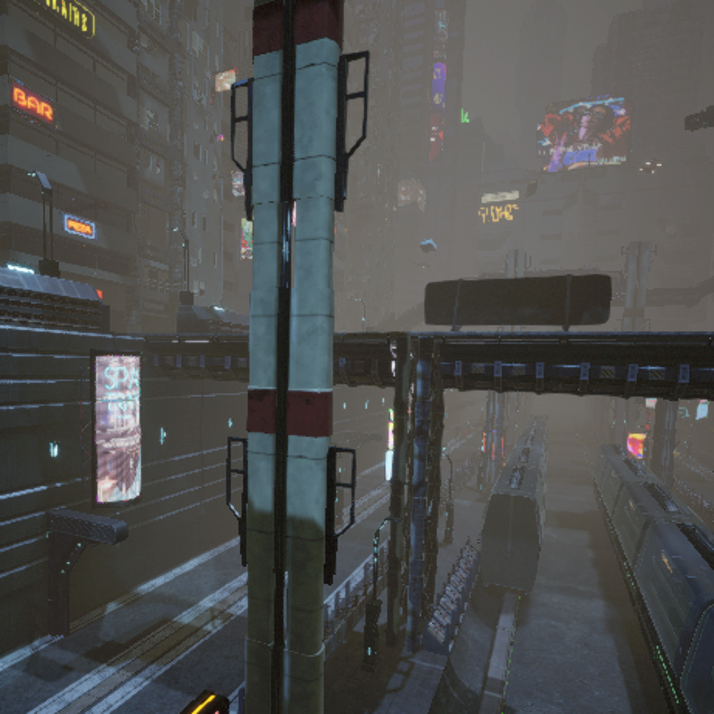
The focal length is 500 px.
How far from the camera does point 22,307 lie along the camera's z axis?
18007 millimetres

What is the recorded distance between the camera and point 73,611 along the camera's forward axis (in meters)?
19.2

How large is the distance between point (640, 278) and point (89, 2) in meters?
61.1

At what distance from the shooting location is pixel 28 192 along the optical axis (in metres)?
28.2

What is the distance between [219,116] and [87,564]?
140 feet

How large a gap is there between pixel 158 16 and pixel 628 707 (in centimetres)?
5326

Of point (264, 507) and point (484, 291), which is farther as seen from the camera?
point (484, 291)

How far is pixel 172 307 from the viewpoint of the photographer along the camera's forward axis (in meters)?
40.0

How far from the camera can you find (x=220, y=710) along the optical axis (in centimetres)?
816

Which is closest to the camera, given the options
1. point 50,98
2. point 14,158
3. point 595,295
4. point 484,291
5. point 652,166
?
point 595,295

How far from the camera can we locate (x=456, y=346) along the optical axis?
17.7 metres

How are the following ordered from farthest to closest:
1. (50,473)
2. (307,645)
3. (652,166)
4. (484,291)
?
1. (652,166)
2. (484,291)
3. (50,473)
4. (307,645)

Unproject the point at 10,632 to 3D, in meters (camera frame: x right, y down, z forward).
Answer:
(-12.81, 10.18, 16.73)

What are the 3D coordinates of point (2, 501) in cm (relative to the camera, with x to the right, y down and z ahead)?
(-1256, 512, 1652)

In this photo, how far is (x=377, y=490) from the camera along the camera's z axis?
4363cm

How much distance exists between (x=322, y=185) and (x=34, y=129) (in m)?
25.7

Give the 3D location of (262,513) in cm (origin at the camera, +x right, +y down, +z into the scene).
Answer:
(-240, 399, 1209)

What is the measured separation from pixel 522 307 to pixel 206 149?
36477 millimetres

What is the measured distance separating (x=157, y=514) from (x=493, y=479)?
32.1m

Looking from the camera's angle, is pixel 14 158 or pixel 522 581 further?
pixel 14 158

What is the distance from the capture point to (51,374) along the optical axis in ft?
60.7

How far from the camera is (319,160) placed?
38.9ft

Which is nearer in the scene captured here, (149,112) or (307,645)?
(307,645)
